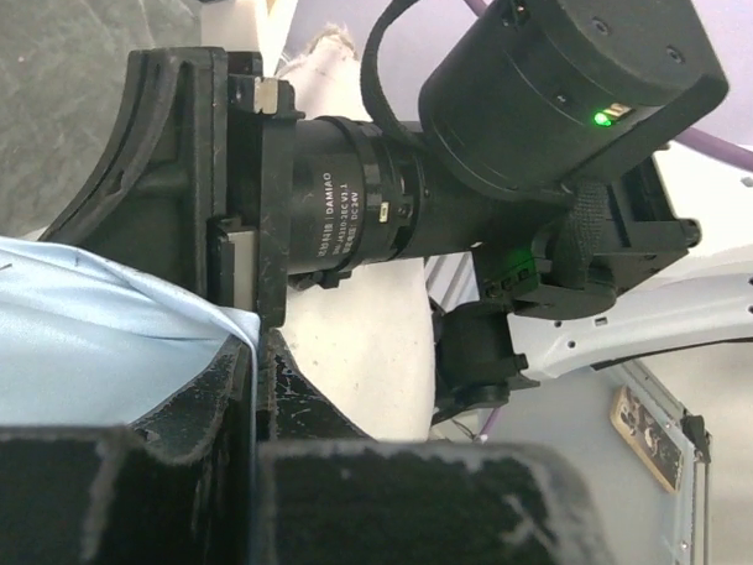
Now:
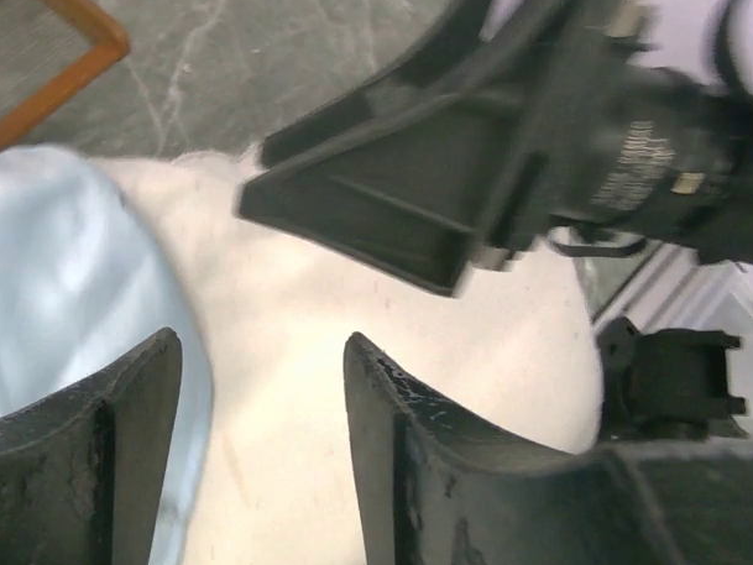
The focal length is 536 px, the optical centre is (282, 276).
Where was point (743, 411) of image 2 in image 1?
[526, 365]
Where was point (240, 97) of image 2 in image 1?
[9, 113]
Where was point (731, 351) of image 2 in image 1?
[510, 315]
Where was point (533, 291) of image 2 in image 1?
[353, 292]
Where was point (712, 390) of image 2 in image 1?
[501, 352]
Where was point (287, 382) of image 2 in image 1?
hidden
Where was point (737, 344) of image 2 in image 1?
[512, 310]
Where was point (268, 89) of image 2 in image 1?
[43, 103]
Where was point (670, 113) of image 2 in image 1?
moved
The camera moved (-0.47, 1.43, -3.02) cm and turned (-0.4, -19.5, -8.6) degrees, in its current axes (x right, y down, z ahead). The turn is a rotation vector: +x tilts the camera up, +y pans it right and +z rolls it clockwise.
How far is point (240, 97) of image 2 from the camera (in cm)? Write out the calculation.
In image 1: (9, 113)
Lens distortion: small
Corrected for the turn = (9, 113) rotated by (0.4, 19.5, 8.6) degrees = (235, 102)
Parallax in x = 235 - 240 = -5 px, too small to triangulate
Depth by eye: about 52.7 cm
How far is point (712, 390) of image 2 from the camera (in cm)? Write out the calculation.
In image 1: (501, 352)
Lens distortion: small
Corrected for the turn = (501, 352) rotated by (0.4, 19.5, 8.6) degrees = (740, 421)
Parallax in y = 421 - 390 = 31 px
Pixels from centre = 421 - 276 = 145 px
Depth = (focal length * move down - pixels from centre * move ahead) / parallax = (536 * 1.43 - 145 * (-3.02)) / 31 = (766.48 - (-437.9)) / 31 = 1204.38 / 31 = 38.9 cm
